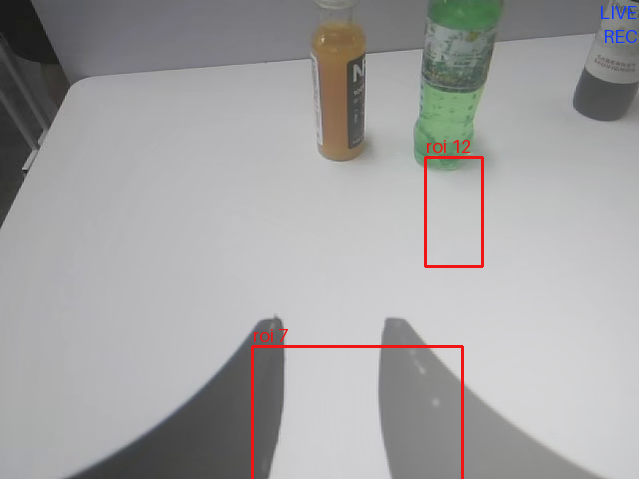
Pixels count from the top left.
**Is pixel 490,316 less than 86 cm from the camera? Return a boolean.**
True

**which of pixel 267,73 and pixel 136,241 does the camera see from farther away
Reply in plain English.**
That's pixel 267,73.

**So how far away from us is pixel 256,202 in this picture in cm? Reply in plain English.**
46.0 cm.

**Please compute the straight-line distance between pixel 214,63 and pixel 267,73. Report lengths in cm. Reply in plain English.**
I'd say 7.3 cm.

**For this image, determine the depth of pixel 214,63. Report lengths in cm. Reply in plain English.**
It's about 63.4 cm away.

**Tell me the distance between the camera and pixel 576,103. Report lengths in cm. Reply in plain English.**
I'd say 54.6 cm.

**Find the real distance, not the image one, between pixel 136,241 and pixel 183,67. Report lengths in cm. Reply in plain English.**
My estimate is 30.1 cm.

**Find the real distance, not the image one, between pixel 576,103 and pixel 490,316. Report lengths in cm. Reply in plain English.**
30.9 cm

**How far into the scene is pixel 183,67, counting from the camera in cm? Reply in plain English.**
Around 63.4 cm.

